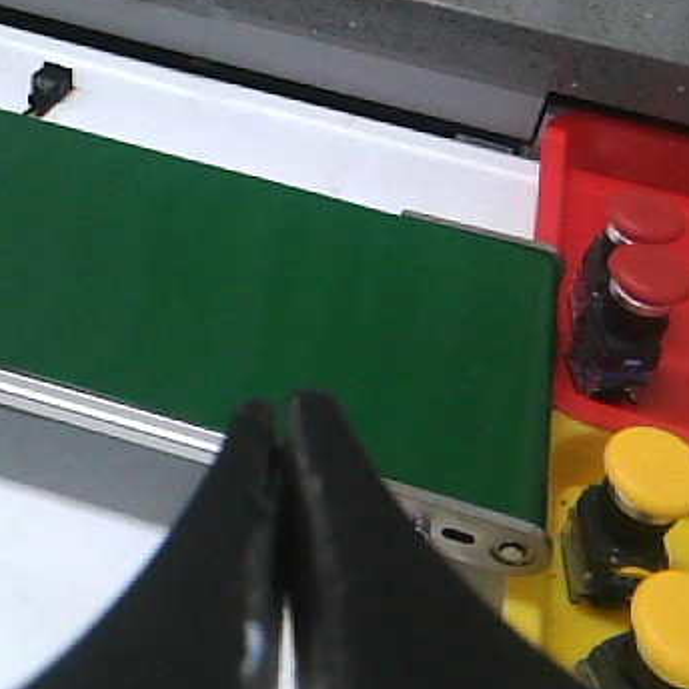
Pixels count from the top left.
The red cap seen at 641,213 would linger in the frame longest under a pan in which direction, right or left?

right

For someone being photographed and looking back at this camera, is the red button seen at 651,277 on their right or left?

left

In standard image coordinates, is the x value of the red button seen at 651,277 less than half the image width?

no

